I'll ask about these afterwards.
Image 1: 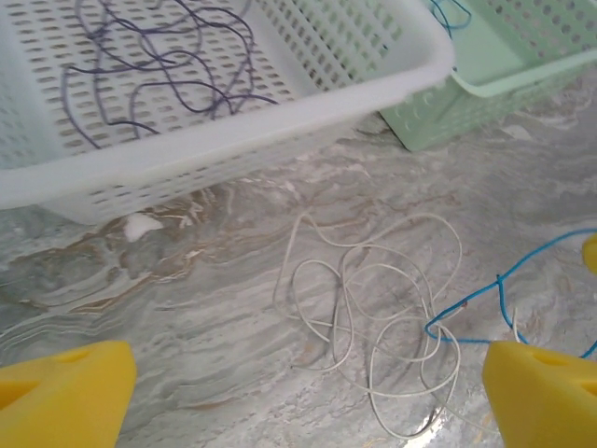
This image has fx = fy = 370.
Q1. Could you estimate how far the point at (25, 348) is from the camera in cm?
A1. 18.3

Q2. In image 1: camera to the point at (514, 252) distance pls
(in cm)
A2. 29.6

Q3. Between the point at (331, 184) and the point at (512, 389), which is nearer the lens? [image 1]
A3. point at (512, 389)

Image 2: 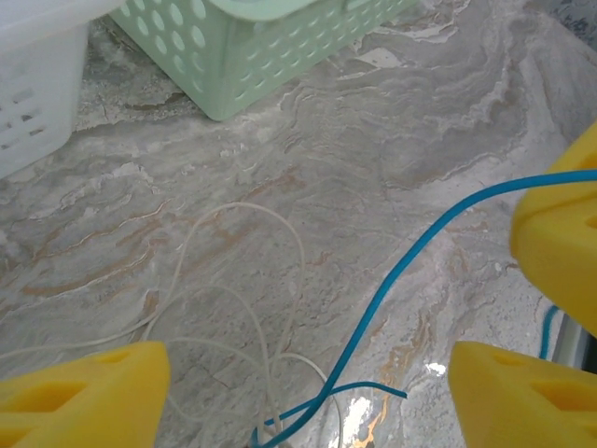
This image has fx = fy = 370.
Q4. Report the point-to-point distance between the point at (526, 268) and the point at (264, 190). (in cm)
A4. 15.0

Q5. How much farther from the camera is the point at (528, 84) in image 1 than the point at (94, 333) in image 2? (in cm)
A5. 11.3

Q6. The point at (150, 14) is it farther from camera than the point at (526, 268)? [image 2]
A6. Yep.

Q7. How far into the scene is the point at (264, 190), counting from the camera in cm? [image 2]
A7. 20.2

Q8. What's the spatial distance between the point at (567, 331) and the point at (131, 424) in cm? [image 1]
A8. 30.2

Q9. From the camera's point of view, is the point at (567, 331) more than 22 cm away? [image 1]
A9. Yep.

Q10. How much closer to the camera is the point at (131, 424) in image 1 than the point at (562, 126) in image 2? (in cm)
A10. 12.9

